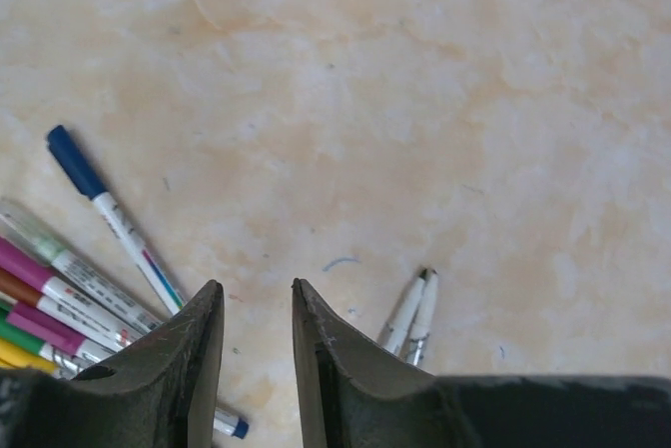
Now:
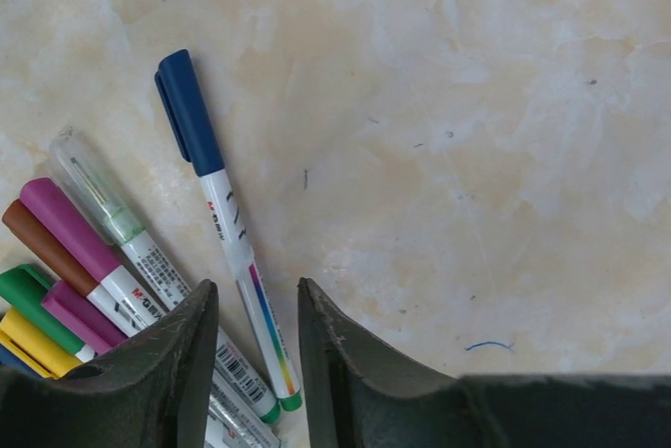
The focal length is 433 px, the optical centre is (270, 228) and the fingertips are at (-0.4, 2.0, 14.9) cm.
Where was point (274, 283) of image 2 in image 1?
[166, 260]
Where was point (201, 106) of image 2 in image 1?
[79, 156]
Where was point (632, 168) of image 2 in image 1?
[382, 110]
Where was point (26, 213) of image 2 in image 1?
out of view
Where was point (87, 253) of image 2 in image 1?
[29, 273]
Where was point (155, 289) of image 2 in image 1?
[81, 286]
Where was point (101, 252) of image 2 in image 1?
[39, 271]
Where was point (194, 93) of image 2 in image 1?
[73, 149]
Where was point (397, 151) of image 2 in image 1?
[221, 147]
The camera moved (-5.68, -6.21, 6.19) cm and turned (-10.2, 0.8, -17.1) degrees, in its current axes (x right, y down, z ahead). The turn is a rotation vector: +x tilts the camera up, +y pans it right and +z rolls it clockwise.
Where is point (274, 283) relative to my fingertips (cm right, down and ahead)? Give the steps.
Same point in image 1: (166, 260)
Lens distortion: small
With the camera's turn undone = (166, 260) rotated by (10.2, -0.8, 17.1) degrees = (165, 150)
Disparity in y = 150 - 283 = -133 px
Pixels from centre = 150 - 228 = -78 px
Depth = (focal length * move down - pixels from centre * move ahead) / disparity = (433 * (-6.21) - (-78) * 6.19) / (-133) = (-2688.93 - (-482.82)) / (-133) = -2206.11 / (-133) = 16.6 cm
Right of the camera = (x - centre x) * depth / focal length = (274 - 270) * 16.6 / 433 = 0.2 cm
Down from the camera = (y - centre y) * depth / focal length = (283 - 228) * 16.6 / 433 = 2.1 cm
From the fingertips = (right, down, depth) - fingertips = (0.2, 2.1, 16.6) - (-0.4, 2.0, 14.9) = (0.6, 0.1, 1.7) cm
If I closed now, would that point be between the fingertips? maybe
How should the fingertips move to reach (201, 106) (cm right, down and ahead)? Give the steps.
Same point in image 1: (79, 156)
Lens distortion: small
With the camera's turn undone = (79, 156) rotated by (10.2, -0.8, 17.1) degrees = (104, 15)
Disparity in x = 104 - 201 = -97 px
Pixels from centre = 104 - 270 = -166 px
Depth = (focal length * move right - pixels from centre * move ahead) / disparity = (433 * (-5.68) - (-166) * 6.19) / (-97) = (-2459.44 - (-1027.54)) / (-97) = -1431.9 / (-97) = 14.8 cm
Right of the camera = (x - centre x) * depth / focal length = (201 - 270) * 14.8 / 433 = -2.4 cm
Down from the camera = (y - centre y) * depth / focal length = (106 - 228) * 14.8 / 433 = -4.2 cm
From the fingertips = (right, down, depth) - fingertips = (-2.4, -4.2, 14.8) - (-0.4, 2.0, 14.9) = (-2.0, -6.2, -0.1) cm
If I closed now, would that point be between the fingertips? no
